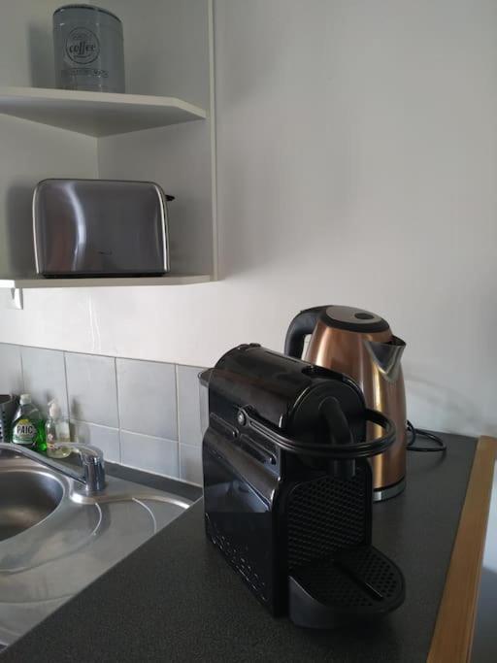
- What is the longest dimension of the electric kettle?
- Around 0.281 m, longest side.
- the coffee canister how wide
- Around 0.162 m, I'd say.
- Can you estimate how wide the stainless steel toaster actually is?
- My estimate is 0.248 m.
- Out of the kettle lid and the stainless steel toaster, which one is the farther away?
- The stainless steel toaster, it's more distant.
